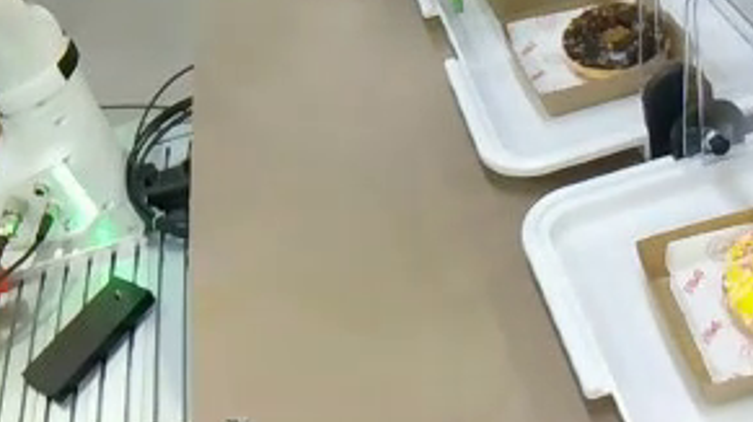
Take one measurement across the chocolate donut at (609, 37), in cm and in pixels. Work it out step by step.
Actual span ≈ 8.1 cm
Edges: (564, 49), (654, 26)
Span in pixels = sqrt((654 - 564)^2 + (49 - 26)^2) = 93 px
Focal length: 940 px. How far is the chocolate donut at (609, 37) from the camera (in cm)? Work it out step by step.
Distance from the camera = focal length * actual span / span in pixels = 940 * 8.1 / 93 = 81.9 cm
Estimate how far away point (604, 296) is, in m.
0.616
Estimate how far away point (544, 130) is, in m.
0.756
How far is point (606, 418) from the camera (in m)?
0.554
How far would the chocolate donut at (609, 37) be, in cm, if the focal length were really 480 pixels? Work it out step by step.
Distance from the camera = focal length * actual span / span in pixels = 480 * 8.1 / 93 = 41.8 cm
